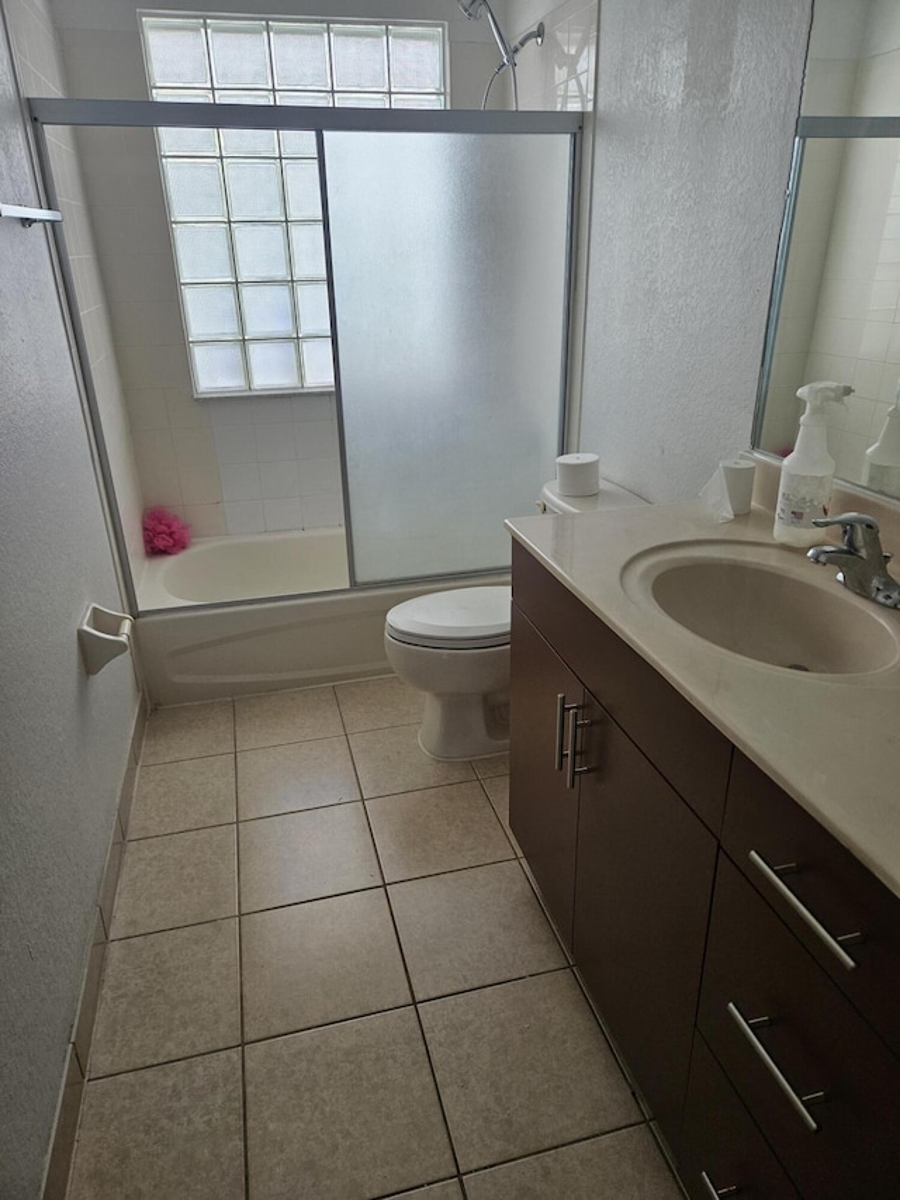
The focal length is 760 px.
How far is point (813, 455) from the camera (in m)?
1.359
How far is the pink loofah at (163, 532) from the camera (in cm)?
322.9
